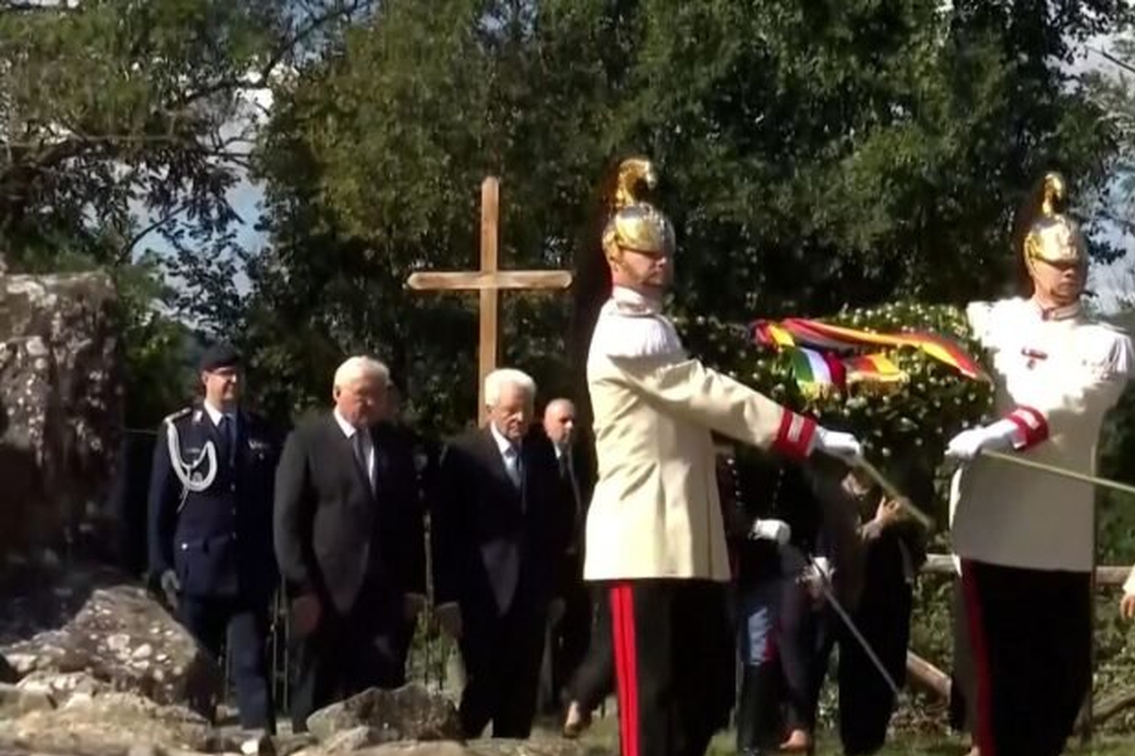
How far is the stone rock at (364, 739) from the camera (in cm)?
729.7
